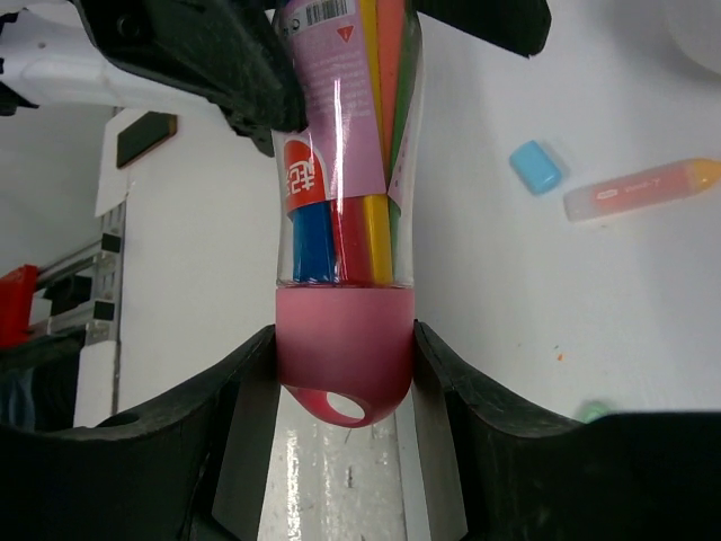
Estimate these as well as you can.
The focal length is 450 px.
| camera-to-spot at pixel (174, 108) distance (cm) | 40.6 |
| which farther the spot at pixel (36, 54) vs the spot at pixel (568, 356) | spot at pixel (36, 54) |
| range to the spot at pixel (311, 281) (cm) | 12.4 |
